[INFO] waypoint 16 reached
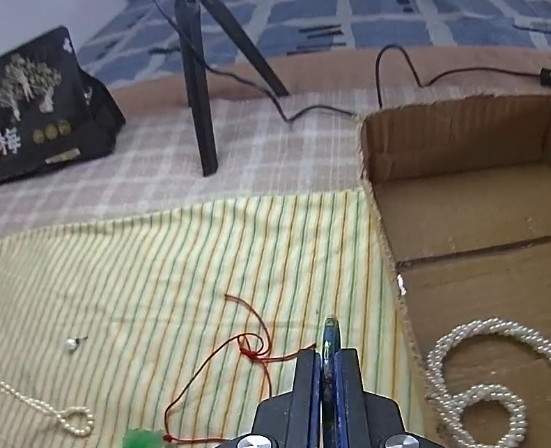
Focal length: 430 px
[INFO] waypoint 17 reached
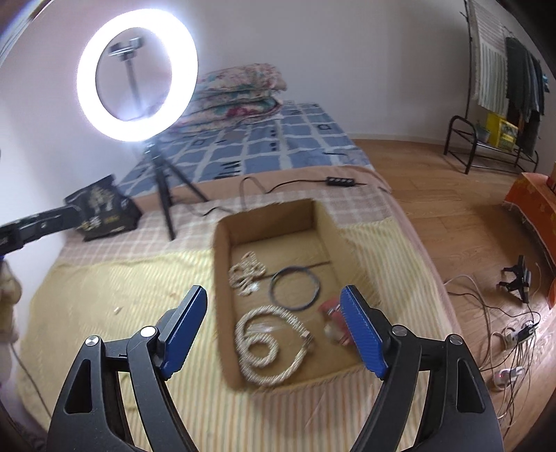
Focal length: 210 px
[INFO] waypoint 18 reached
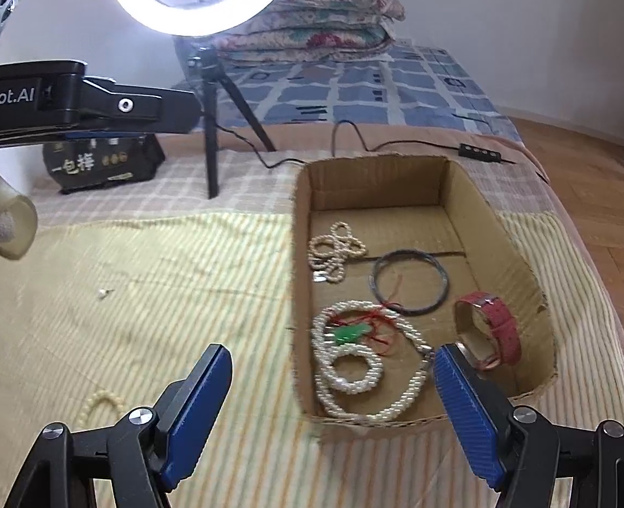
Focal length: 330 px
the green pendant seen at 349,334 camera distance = 25.3 centimetres
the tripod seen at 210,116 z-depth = 39.8 centimetres
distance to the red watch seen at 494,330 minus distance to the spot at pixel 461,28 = -97.5 centimetres
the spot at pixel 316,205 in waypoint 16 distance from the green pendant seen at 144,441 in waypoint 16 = 20.3 centimetres
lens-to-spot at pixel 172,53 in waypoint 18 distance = 97.1 centimetres
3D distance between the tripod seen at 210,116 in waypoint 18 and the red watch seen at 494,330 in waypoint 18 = 39.9 centimetres
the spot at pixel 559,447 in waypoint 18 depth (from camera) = 5.1 centimetres
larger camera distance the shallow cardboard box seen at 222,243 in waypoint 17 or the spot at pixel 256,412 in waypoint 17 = the shallow cardboard box seen at 222,243 in waypoint 17
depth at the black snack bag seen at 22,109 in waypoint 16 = 41.4 centimetres
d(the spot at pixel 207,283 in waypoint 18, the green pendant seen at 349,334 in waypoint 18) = 14.9 centimetres
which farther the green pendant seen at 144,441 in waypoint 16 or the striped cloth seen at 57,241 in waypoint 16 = the striped cloth
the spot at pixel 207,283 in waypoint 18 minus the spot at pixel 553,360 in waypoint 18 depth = 15.1 centimetres
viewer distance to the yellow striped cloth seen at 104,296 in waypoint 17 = 31.6 centimetres
